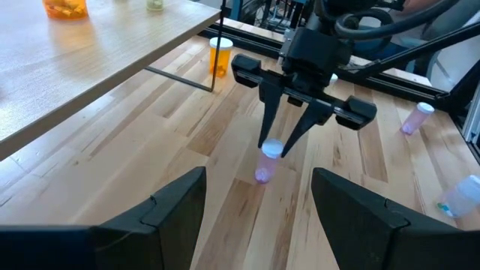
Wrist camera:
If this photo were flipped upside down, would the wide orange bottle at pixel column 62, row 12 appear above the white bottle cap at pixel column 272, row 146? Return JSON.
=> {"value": "no"}
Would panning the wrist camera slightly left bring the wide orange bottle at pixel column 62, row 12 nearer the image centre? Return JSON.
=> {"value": "yes"}
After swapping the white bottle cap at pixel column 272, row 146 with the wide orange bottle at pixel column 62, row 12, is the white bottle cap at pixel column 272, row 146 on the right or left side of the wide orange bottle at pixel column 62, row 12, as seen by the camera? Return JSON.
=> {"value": "left"}
